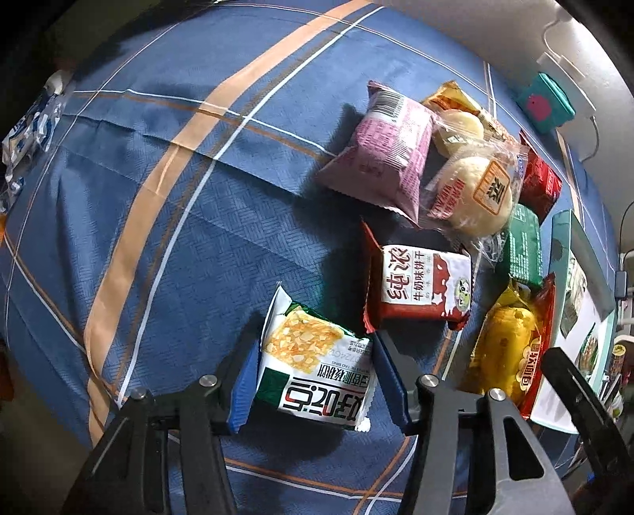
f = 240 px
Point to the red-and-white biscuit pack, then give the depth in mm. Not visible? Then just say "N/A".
419,285, 124 mm

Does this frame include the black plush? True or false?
false

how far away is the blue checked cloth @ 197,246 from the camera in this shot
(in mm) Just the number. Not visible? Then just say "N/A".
137

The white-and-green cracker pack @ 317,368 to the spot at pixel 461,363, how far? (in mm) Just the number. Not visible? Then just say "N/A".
115

